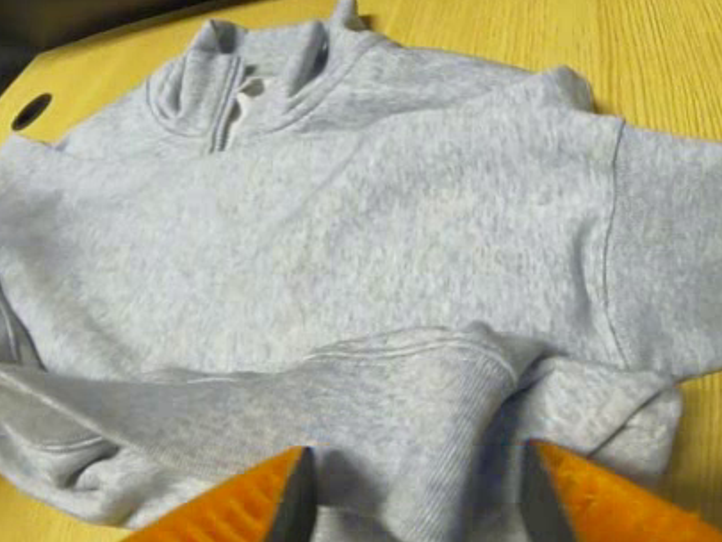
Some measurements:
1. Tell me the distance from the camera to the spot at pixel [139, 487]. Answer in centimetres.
About 19.2 cm.
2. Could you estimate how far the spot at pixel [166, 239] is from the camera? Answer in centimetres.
About 27.9 cm.
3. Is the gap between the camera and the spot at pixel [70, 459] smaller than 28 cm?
Yes.
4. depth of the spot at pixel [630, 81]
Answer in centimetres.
About 25.6 cm.
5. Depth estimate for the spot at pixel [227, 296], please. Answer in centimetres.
About 24.0 cm.
